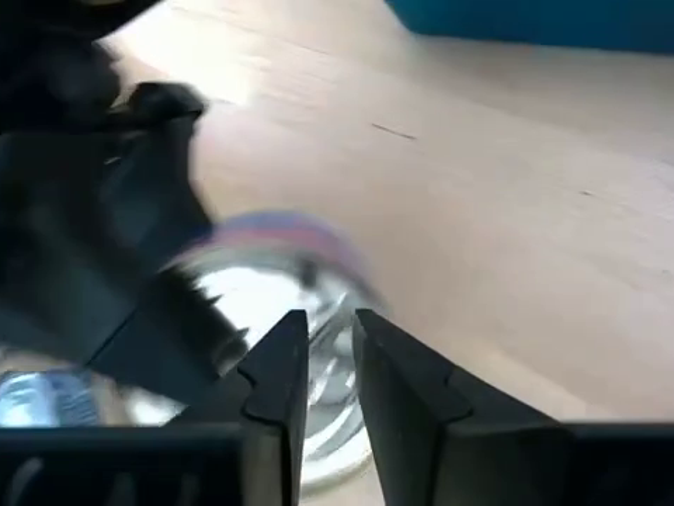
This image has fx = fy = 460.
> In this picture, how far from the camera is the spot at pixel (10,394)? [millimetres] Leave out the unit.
261
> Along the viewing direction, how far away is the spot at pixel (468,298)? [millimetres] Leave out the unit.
200
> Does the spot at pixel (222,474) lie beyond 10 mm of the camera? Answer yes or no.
yes
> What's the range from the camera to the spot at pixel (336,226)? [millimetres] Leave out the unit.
232
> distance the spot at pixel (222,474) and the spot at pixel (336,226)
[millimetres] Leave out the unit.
201
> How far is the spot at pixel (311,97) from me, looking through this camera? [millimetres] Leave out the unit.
257
